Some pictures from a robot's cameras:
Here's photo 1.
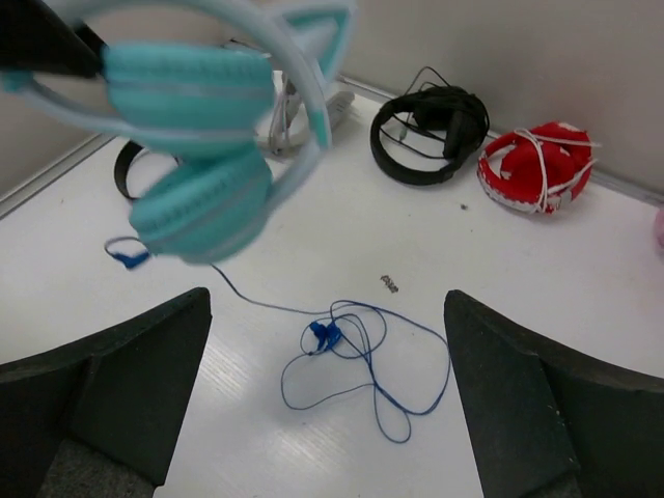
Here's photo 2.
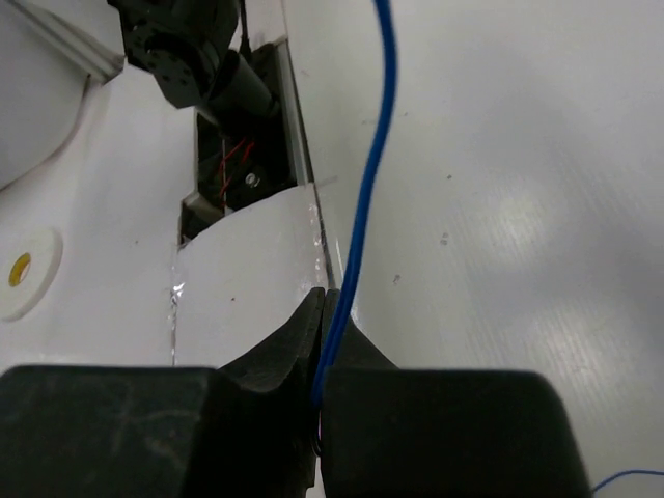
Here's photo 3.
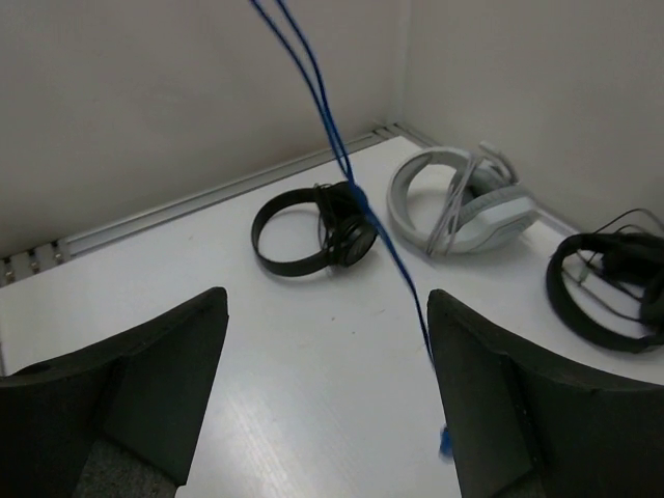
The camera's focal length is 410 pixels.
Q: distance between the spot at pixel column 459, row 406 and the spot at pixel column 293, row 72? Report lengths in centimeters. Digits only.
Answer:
67.3
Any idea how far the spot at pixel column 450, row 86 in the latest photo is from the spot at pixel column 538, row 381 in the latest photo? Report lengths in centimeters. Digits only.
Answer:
76.4
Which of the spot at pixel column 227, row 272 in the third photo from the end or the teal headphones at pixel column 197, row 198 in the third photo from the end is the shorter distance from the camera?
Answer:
teal headphones at pixel column 197, row 198 in the third photo from the end
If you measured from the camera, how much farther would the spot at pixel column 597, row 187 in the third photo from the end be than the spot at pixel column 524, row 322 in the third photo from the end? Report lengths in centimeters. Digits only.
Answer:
11.3
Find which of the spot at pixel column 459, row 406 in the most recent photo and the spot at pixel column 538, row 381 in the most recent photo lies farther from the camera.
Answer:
spot at pixel column 459, row 406 in the most recent photo
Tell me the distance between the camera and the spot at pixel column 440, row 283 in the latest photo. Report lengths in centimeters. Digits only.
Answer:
53.2
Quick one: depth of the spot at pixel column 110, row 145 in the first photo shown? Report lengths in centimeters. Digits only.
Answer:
68.4
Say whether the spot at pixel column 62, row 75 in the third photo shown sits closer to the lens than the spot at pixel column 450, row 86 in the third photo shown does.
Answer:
yes
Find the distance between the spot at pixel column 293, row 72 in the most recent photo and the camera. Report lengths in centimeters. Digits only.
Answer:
68.2
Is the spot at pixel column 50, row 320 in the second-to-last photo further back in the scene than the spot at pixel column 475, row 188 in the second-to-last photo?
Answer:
yes
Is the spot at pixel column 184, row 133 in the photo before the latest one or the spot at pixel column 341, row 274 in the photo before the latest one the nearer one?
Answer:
spot at pixel column 341, row 274 in the photo before the latest one
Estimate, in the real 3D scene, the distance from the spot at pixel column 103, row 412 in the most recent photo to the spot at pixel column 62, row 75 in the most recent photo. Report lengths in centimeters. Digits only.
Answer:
57.2
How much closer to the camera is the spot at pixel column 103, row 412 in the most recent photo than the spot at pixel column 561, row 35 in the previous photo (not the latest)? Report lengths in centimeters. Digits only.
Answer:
21.7
